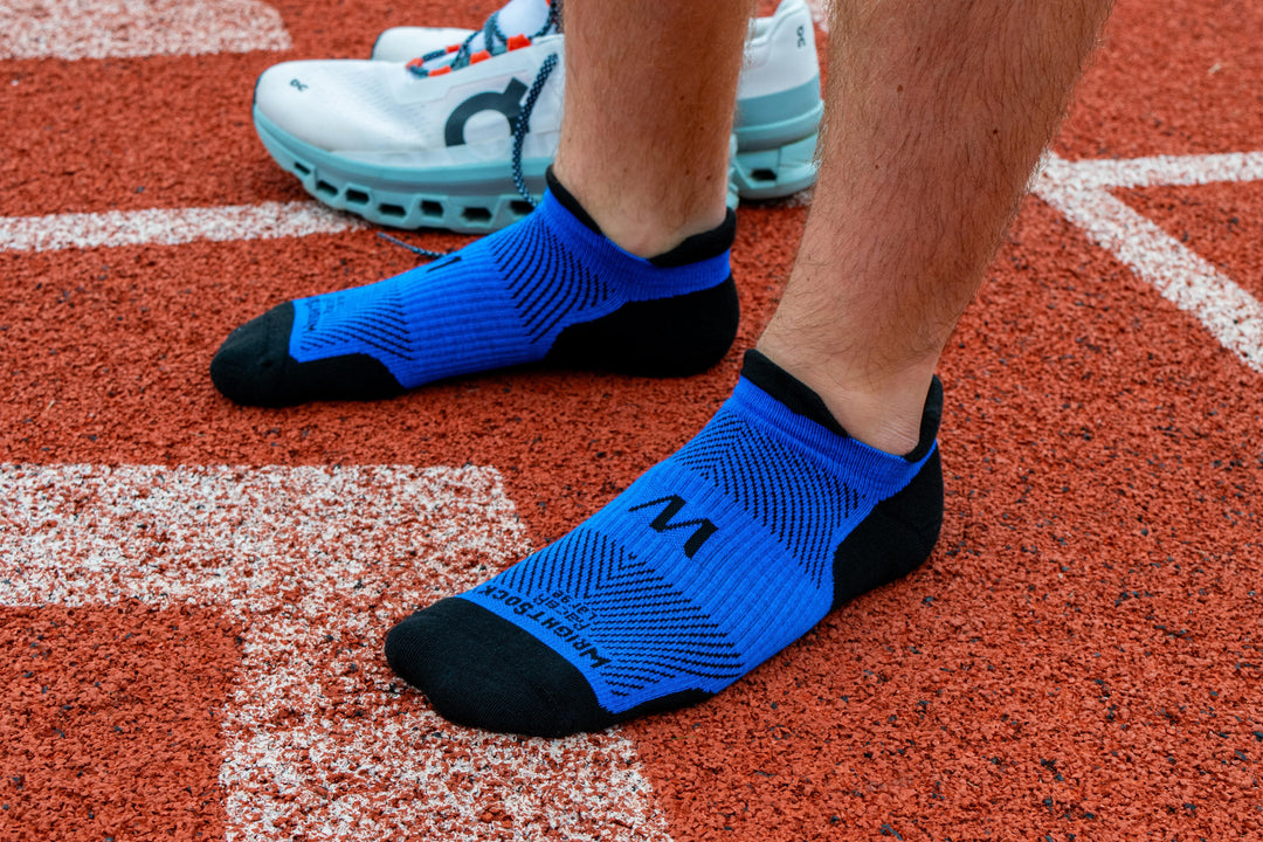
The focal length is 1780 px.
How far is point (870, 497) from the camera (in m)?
0.691
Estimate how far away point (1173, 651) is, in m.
0.687
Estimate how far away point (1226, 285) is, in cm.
93.8
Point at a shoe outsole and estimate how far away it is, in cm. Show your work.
Position in the image: (488, 181)
Edges: (287, 171), (814, 178)
Size in pixels = √((814 - 287)² + (178 - 171)²) = 527 px
Physical size ≈ 28.0 cm
Depth = focal length · physical size / size in pixels = 1780 · 28.0 / 527 = 94.6 cm
